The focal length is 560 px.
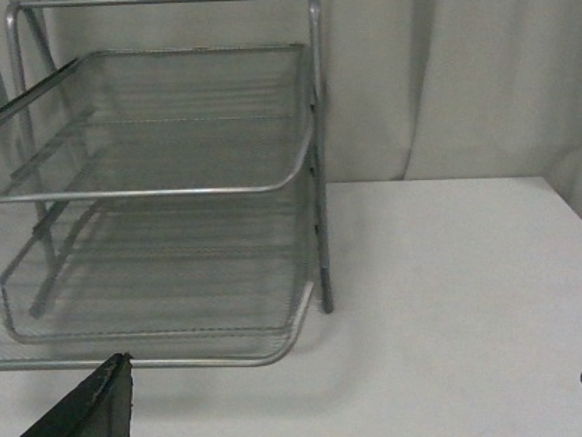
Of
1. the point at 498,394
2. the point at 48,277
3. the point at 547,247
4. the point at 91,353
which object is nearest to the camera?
the point at 91,353

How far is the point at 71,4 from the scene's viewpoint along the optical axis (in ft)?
1.91

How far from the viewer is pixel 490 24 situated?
0.65m

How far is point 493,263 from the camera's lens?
0.60 meters

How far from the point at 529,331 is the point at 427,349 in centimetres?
10.0

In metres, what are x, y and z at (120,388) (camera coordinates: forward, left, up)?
(0.092, 0.028, -0.028)

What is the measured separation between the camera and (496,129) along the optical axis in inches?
28.88

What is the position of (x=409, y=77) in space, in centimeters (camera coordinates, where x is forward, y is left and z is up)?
(68.5, -14.6, 17.3)

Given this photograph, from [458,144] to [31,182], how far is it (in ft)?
1.72

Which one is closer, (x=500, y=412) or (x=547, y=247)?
(x=500, y=412)

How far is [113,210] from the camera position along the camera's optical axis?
0.70 metres

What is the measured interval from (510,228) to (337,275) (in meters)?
0.23

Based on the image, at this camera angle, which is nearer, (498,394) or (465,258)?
(498,394)

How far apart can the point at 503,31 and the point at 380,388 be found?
1.482 feet

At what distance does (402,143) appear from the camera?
29.20 inches

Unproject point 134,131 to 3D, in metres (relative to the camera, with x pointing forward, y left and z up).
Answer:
(0.683, 0.191, 0.106)

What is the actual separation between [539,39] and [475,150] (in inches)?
6.20

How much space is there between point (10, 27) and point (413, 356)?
0.54m

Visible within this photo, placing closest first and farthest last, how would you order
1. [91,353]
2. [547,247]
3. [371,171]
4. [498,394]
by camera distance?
[91,353], [498,394], [547,247], [371,171]

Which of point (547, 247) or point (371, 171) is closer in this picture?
point (547, 247)

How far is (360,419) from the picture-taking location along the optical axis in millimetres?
420

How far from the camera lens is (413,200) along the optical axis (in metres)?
0.73

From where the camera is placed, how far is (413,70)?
0.68 m
